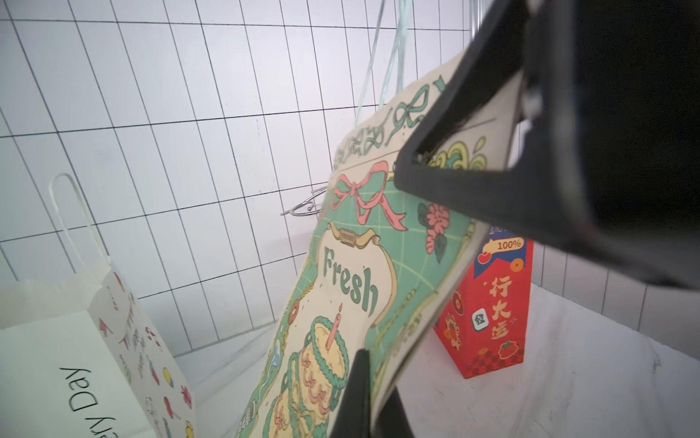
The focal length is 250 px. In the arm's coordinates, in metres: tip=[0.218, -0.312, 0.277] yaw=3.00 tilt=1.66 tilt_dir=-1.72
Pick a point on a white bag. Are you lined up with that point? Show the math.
White bag: at (91, 376)
Where the gripper would land if it went straight down: (362, 359)
Error right in the image ≈ -0.249 m
Error up in the image ≈ 0.083 m (measured in the arm's xy plane; from this camera angle, the point appears below the landing spot)
Image right, in the arm's axes = (cos(yaw), sin(yaw)) = (cos(3.00), sin(3.00)) = (-0.990, 0.141)
Image up, in the arm's axes = (-sin(yaw), cos(yaw)) = (-0.141, -0.990)
Move = error right × image right + error up × image up = -0.249 × (-0.990, 0.141) + 0.083 × (-0.141, -0.990) = (0.235, -0.117) m
Target = tip + move = (0.218, -0.312) + (0.235, -0.117) = (0.453, -0.429) m
Length of the move = √(0.235² + (-0.117)²) = 0.263 m
Lined up (within 0.02 m)? 0.263 ≥ 0.02, so no
